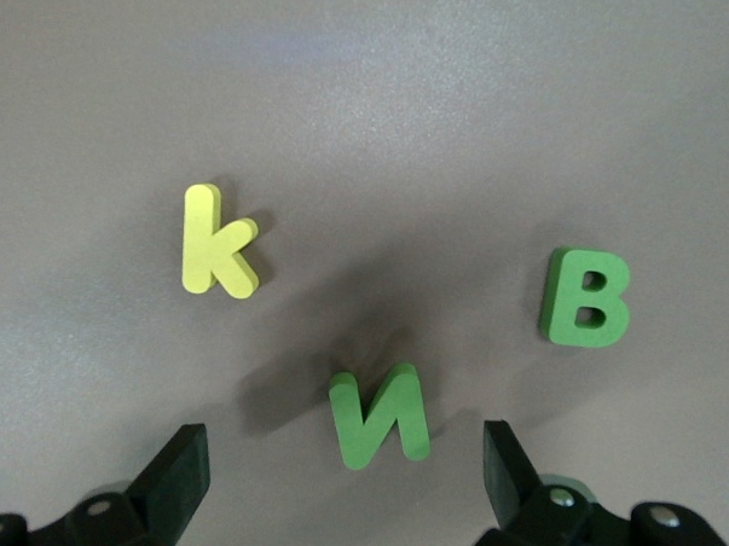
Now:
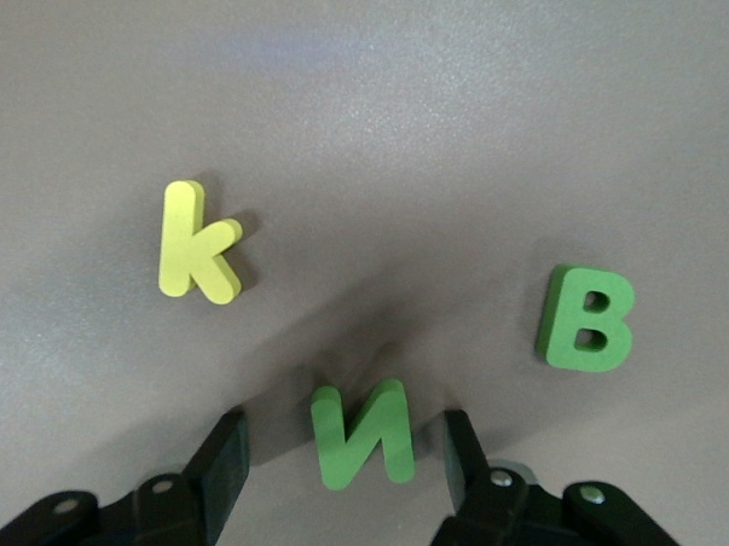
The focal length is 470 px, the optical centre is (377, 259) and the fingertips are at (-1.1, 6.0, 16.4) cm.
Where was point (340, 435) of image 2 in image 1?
[358, 418]
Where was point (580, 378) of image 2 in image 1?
[582, 354]
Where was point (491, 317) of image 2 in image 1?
[495, 299]
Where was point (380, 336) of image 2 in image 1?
[391, 323]
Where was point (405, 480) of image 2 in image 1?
[421, 458]
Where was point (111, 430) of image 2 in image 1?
[141, 423]
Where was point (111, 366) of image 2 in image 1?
[139, 362]
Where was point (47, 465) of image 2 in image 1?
[84, 459]
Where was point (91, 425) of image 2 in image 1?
[122, 419]
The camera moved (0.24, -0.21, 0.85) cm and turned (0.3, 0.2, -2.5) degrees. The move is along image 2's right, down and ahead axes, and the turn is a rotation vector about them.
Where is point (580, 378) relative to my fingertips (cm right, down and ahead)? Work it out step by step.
In image 1: (582, 354)
Lens distortion: small
Corrected for the turn = (582, 354) rotated by (-0.3, -0.2, 2.5) degrees = (576, 365)
Shift in y = 365 - 378 = -13 px
Pixels from centre = 365 - 259 = 106 px
Depth = (focal length * move down - pixels from centre * move ahead) / shift = (470 * (-0.21) - 106 * 0.85) / (-13) = (-98.7 - 90.1) / (-13) = -188.8 / (-13) = 14.5 cm
Right of the camera = (x - centre x) * depth / focal length = (580 - 377) * 14.5 / 470 = 6.3 cm
Down from the camera = (y - centre y) * depth / focal length = (378 - 259) * 14.5 / 470 = 3.7 cm
Offset = (right, down, depth) - fingertips = (6.3, 3.7, 14.5) - (-1.1, 6.0, 16.4) = (7.4, -2.3, -1.9) cm
Between the fingers? no
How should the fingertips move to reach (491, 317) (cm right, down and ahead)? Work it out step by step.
In image 1: (495, 299)
Lens distortion: small
Corrected for the turn = (495, 299) rotated by (-0.3, -0.2, 2.5) degrees = (491, 307)
Shift in y = 307 - 317 = -10 px
Pixels from centre = 307 - 259 = 48 px
Depth = (focal length * move down - pixels from centre * move ahead) / shift = (470 * (-0.21) - 48 * 0.85) / (-10) = (-98.7 - 40.8) / (-10) = -139.5 / (-10) = 13.9 cm
Right of the camera = (x - centre x) * depth / focal length = (491 - 377) * 13.9 / 470 = 3.4 cm
Down from the camera = (y - centre y) * depth / focal length = (317 - 259) * 13.9 / 470 = 1.7 cm
Offset = (right, down, depth) - fingertips = (3.4, 1.7, 13.9) - (-1.1, 6.0, 16.4) = (4.5, -4.3, -2.5) cm
Between the fingers? no
